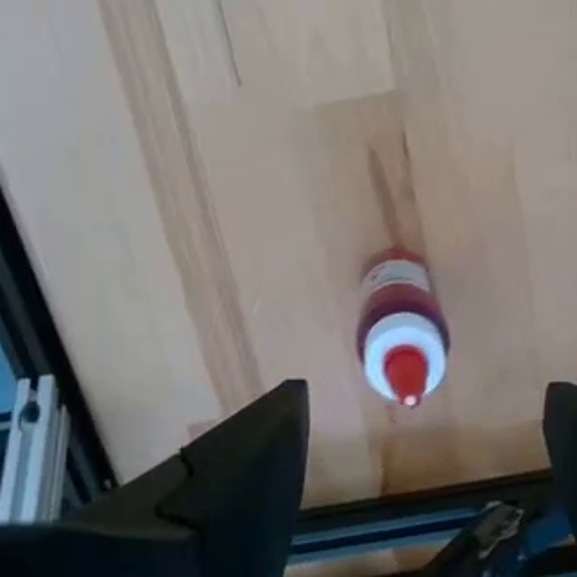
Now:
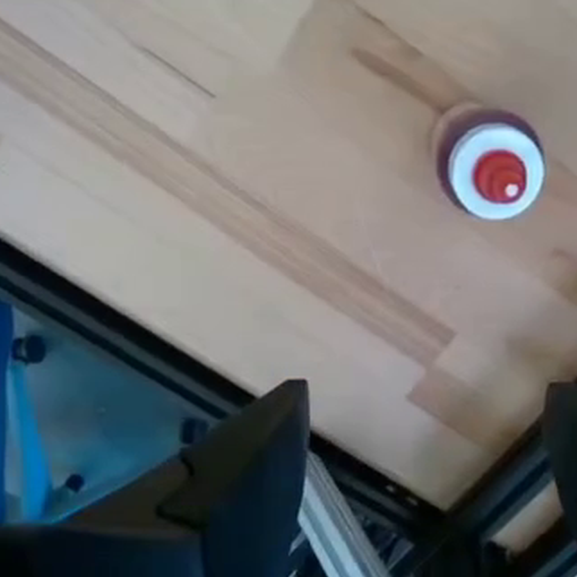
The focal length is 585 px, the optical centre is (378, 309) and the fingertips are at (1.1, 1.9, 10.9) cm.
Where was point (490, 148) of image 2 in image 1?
[415, 345]
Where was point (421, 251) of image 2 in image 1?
[296, 333]
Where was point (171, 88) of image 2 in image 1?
[211, 47]
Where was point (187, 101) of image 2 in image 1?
[215, 68]
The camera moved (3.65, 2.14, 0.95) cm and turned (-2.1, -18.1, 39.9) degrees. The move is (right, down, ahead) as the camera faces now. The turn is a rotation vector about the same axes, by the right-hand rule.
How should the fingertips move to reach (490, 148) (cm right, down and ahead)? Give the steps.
In image 1: (415, 345)
Lens distortion: small
With the camera's turn undone = (415, 345) rotated by (2.1, 18.1, -39.9) degrees = (604, 227)
Shift in x = 604 - 490 = 114 px
Pixels from centre = 604 - 378 = 226 px
Depth = (focal length · move right - pixels from centre · move ahead) / shift = (585 · 3.65 - 226 · 0.95) / 114 = (2135.25 - 214.7) / 114 = 1920.55 / 114 = 16.8 cm
Right of the camera = (x - centre x) · depth / focal length = (490 - 378) · 16.8 / 585 = 3.2 cm
Down from the camera = (y - centre y) · depth / focal length = (148 - 309) · 16.8 / 585 = -4.6 cm
Offset = (right, down, depth) - fingertips = (3.2, -4.6, 16.8) - (1.1, 1.9, 10.9) = (2.1, -6.5, 5.9) cm
Would the fingertips close on that exact spot? no
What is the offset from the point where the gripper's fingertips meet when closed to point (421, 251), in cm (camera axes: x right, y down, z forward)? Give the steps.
In image 1: (296, 333)
Lens distortion: small
With the camera's turn undone = (296, 333) rotated by (2.1, 18.1, -39.9) degrees = (495, 298)
Shift in x = 495 - 421 = 74 px
Pixels from centre = 495 - 378 = 117 px
Depth = (focal length · move right - pixels from centre · move ahead) / shift = (585 · 3.65 - 117 · 0.95) / 74 = (2135.25 - 111.15) / 74 = 2024.1 / 74 = 27.4 cm
Right of the camera = (x - centre x) · depth / focal length = (421 - 378) · 27.4 / 585 = 2.0 cm
Down from the camera = (y - centre y) · depth / focal length = (251 - 309) · 27.4 / 585 = -2.7 cm
Offset = (right, down, depth) - fingertips = (2.0, -2.7, 27.4) - (1.1, 1.9, 10.9) = (0.9, -4.6, 16.5) cm
Would the fingertips close on that exact spot? no
